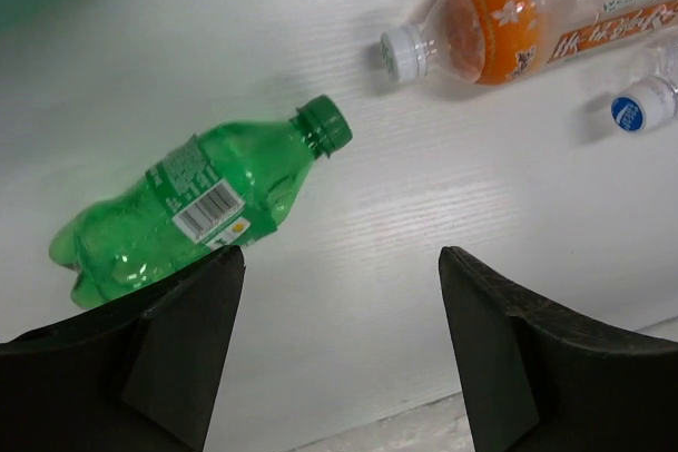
Input: If we drive the gripper forward 2.5 centimeters, do the fingertips stop short of the point where they'd be even with the bottle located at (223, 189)? Return JSON.
Output: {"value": true}
Input: Tell me if the dark blue label is on the right or left side of the gripper as shown in the photo. Return JSON.
Output: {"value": "right"}
Input: Which way, left or right, should the bottle be dragged across the image to reach the dark blue label? Return JSON.
Output: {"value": "right"}
Input: Toward the bottle, does the dark blue label need to move up or down in the image? Return JSON.
Output: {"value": "down"}
